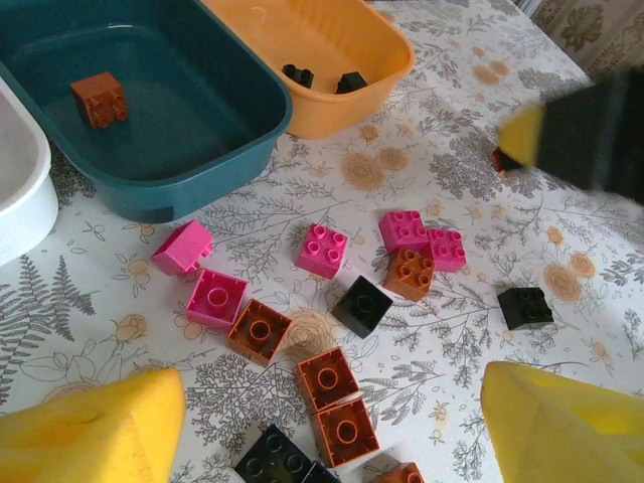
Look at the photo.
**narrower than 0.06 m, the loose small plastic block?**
Yes.

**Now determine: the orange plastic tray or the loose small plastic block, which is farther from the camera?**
Farther: the orange plastic tray

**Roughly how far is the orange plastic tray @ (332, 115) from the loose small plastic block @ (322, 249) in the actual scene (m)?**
0.127 m or so.

